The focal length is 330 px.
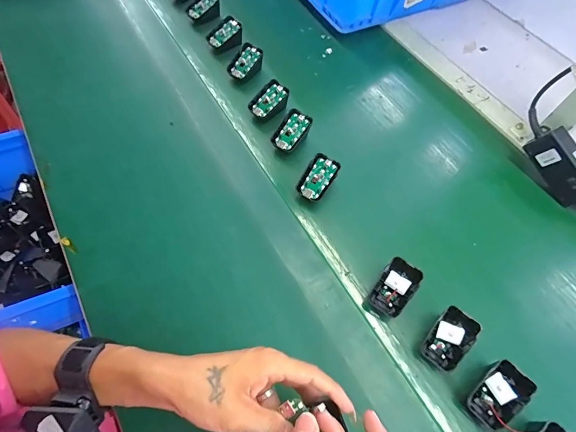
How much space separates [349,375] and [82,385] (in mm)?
275

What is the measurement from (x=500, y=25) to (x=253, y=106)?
0.63 metres

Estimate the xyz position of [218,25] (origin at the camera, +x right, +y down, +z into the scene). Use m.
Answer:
(-0.137, -0.376, 0.653)

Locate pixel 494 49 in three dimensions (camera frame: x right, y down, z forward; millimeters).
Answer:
(438, -352, 700)

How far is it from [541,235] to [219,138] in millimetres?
519

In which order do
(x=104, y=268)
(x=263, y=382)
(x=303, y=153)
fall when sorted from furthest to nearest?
(x=303, y=153) > (x=104, y=268) > (x=263, y=382)

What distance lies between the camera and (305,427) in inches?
10.30

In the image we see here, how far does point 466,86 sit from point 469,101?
1.65 inches

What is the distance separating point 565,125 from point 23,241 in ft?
3.29

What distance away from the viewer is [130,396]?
282mm

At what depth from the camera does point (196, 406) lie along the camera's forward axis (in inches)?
10.04

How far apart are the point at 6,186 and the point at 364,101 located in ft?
2.57

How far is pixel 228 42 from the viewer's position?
64.1cm

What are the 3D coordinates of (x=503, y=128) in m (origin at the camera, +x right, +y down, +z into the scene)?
(0.380, -0.154, 0.582)

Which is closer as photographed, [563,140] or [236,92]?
[563,140]

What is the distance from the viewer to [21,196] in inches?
28.87

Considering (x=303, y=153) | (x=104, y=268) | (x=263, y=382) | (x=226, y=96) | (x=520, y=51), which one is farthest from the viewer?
(x=520, y=51)

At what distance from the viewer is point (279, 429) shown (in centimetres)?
26.9

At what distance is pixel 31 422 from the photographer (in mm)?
270

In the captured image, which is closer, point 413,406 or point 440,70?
point 413,406

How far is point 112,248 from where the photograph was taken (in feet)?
1.51

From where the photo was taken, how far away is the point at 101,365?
281mm
